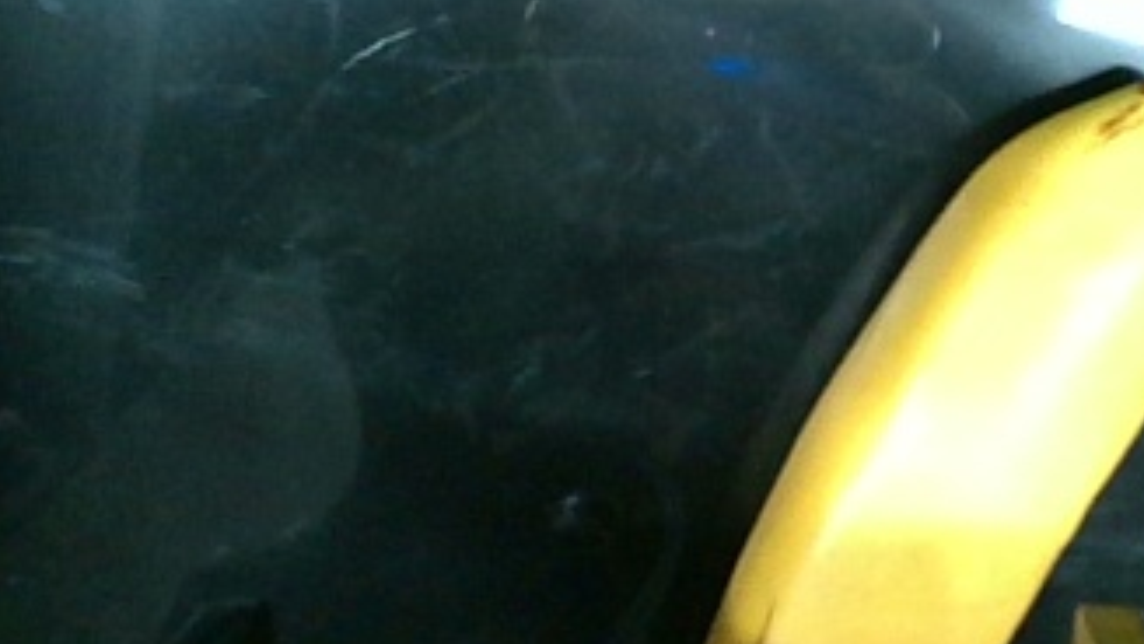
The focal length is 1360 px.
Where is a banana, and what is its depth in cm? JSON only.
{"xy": [960, 505], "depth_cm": 16.8}
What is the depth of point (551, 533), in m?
0.210
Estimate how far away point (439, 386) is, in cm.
20.7
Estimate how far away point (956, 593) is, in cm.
16.9
